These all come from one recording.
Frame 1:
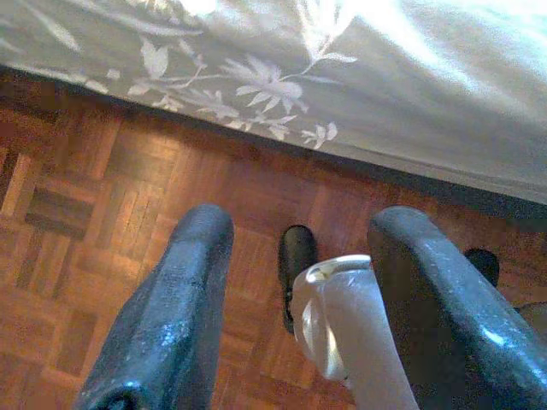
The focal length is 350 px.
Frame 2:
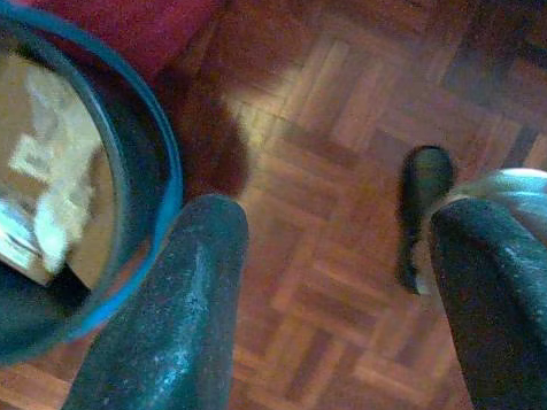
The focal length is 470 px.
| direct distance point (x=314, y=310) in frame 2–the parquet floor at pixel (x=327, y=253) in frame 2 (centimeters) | 9 |
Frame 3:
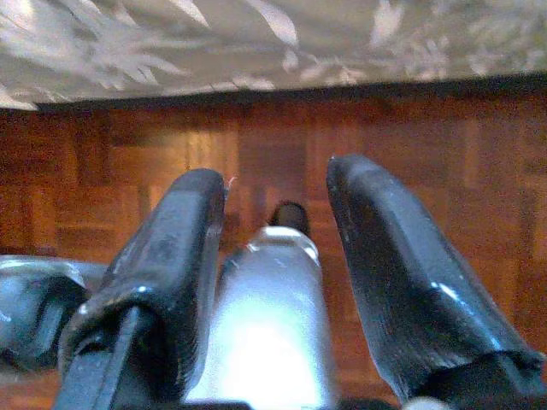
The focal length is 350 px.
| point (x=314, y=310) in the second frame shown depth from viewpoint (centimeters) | 67 |
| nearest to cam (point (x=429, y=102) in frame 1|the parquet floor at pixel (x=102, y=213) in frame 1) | point (x=429, y=102) in frame 1 |
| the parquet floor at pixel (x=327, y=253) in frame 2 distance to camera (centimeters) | 65 |
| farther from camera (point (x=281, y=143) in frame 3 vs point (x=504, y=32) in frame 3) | point (x=281, y=143) in frame 3 |
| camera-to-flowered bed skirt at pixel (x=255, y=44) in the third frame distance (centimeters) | 34 |
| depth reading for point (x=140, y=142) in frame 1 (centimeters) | 67 |
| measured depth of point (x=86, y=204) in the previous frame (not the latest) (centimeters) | 50 |
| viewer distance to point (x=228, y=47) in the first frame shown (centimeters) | 28 |
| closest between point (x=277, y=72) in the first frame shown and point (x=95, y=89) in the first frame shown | point (x=277, y=72) in the first frame shown |
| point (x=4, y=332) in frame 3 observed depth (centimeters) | 29 |
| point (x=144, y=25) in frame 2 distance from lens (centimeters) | 46 |
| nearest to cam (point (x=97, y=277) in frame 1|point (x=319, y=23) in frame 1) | point (x=319, y=23) in frame 1 |
